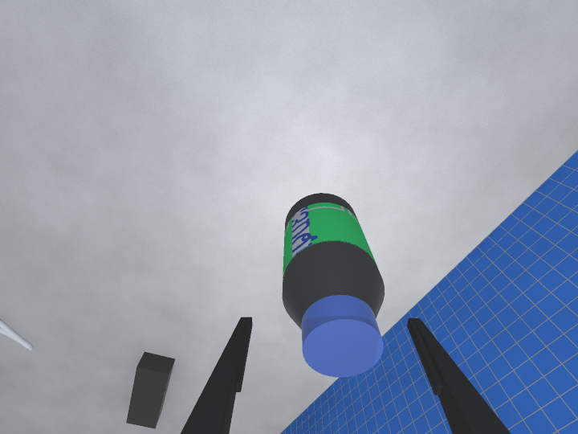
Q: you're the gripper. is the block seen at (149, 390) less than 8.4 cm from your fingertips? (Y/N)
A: N.
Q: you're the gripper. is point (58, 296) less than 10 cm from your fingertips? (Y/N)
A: N.
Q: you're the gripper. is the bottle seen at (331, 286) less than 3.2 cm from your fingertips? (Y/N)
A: Y.
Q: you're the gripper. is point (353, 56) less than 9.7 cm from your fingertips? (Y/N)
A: N.
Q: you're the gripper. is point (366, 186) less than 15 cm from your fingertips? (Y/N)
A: Y.
